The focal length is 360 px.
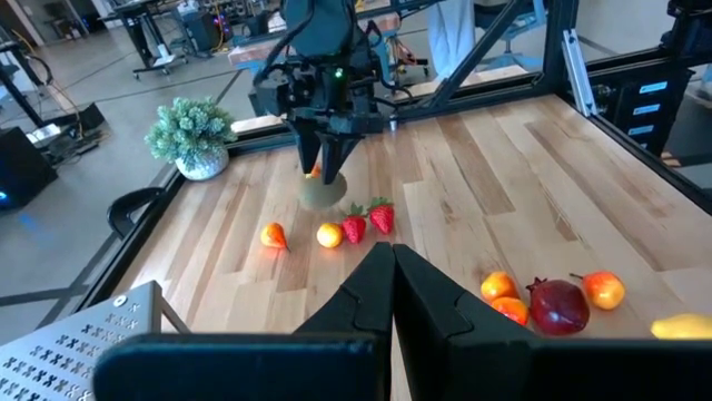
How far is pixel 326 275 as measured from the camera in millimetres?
430

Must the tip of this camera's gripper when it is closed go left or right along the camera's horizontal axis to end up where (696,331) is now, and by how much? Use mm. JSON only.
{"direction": "right", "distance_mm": 237}

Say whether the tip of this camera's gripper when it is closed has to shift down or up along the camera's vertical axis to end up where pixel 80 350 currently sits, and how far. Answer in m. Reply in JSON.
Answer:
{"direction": "down", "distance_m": 0.078}

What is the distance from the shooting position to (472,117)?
67.0 centimetres

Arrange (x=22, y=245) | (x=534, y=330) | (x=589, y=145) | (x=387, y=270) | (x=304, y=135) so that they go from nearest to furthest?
(x=387, y=270) → (x=534, y=330) → (x=304, y=135) → (x=589, y=145) → (x=22, y=245)

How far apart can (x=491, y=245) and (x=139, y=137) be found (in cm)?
395.9

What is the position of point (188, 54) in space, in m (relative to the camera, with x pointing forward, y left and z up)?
(5.493, 2.609, 2.290)

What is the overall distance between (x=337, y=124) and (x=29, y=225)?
322.7cm

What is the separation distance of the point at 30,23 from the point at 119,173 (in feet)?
10.505

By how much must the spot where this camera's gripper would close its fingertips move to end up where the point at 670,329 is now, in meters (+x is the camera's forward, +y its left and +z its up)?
(0.161, -0.227, -0.077)

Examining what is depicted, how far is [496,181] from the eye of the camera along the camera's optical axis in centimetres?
50.7

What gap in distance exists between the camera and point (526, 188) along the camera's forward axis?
48.1 centimetres

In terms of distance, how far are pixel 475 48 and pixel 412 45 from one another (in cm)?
319.2

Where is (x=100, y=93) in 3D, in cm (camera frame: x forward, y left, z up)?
(507.7, 367.3, 156.8)

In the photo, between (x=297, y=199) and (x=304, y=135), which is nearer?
(x=304, y=135)

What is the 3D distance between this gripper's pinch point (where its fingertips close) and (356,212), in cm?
36.6

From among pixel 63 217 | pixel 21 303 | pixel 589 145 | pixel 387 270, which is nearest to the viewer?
pixel 387 270

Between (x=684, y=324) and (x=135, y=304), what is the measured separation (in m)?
0.406

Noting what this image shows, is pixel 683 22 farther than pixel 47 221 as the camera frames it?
No

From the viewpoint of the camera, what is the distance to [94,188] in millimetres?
2859

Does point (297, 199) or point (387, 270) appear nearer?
point (387, 270)

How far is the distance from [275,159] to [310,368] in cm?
68.8

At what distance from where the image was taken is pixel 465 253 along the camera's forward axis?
0.414m

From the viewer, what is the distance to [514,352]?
0.129ft

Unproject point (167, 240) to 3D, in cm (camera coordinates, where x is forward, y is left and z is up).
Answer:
(55.7, 29.7, -5.7)

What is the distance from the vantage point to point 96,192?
2794 mm

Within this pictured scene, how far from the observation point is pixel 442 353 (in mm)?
61
